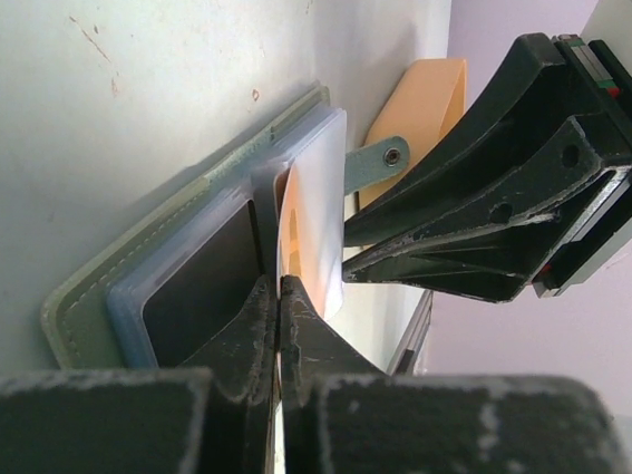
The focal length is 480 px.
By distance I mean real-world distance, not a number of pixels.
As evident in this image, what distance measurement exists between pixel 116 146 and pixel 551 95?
15.9 centimetres

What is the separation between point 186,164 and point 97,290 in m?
0.04

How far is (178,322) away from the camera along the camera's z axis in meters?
0.11

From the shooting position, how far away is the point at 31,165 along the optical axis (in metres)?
0.08

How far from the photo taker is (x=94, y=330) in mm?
97

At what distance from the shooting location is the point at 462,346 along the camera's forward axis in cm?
77.4

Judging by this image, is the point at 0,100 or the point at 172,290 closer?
the point at 0,100

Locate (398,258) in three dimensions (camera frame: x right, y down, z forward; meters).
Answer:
(0.037, 0.009, 0.220)

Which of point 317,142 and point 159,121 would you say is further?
point 317,142

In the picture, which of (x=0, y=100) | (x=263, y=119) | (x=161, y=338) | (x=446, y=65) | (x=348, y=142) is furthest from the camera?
(x=446, y=65)

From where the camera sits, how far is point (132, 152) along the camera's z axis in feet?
0.35

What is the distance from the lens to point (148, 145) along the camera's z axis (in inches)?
4.41

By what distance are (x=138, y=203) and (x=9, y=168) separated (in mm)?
34

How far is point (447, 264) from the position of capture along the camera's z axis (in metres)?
0.23

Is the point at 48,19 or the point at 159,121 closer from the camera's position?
the point at 48,19

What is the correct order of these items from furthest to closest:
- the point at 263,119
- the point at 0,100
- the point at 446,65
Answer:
the point at 446,65 > the point at 263,119 > the point at 0,100

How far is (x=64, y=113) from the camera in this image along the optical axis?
0.289ft

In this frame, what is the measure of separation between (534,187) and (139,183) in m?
0.14

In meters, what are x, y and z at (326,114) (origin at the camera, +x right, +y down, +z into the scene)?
(0.004, -0.049, 0.192)

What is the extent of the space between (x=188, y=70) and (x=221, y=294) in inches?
2.38

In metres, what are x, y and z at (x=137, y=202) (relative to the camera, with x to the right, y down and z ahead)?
(-0.043, -0.008, 0.111)

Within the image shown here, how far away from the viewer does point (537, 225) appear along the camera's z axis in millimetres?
198

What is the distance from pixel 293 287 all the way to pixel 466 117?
0.394 ft
